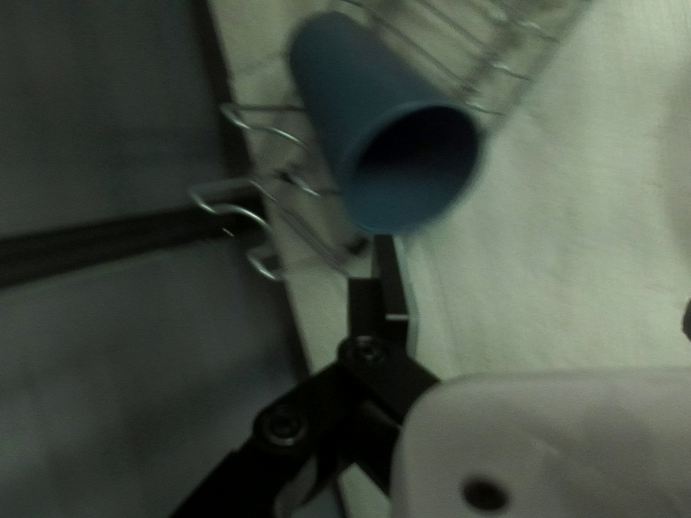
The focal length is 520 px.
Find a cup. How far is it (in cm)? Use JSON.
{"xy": [336, 100], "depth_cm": 29.5}
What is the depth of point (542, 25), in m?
0.331
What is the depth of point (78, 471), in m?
0.390
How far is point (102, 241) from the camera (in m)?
0.433
